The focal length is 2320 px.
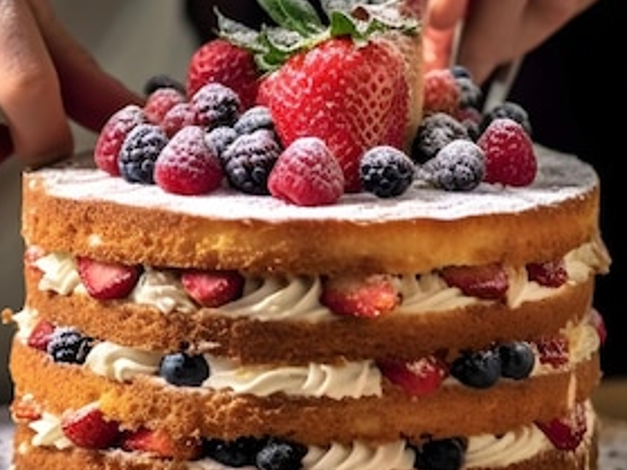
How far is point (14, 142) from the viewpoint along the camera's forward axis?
2482mm

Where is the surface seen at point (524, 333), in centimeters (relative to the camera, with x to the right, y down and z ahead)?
(22, 10, 238)

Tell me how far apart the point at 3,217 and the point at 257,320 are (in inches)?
33.9

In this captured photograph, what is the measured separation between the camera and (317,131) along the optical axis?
235 cm

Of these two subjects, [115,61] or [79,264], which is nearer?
[79,264]

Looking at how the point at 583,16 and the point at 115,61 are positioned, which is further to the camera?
the point at 583,16

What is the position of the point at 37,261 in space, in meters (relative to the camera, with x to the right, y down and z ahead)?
(-0.29, 0.03, 2.47)

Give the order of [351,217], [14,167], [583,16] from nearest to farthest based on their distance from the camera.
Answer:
[351,217]
[14,167]
[583,16]

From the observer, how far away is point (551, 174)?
8.52 feet

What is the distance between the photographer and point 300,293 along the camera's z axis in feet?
7.49

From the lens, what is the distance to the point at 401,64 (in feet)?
7.90

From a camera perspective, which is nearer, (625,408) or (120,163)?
(120,163)

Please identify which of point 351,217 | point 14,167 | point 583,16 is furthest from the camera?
point 583,16

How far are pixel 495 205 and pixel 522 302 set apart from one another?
0.10m

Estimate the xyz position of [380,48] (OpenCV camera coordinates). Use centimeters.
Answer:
(7, -19, 238)

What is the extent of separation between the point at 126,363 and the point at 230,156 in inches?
9.2

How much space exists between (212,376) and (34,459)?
267 millimetres

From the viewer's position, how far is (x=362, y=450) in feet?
7.62

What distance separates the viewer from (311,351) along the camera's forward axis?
2290 mm

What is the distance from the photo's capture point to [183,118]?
2.43m

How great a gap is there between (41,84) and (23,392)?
351mm

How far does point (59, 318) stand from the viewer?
2442mm

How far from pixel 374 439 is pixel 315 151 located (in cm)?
30
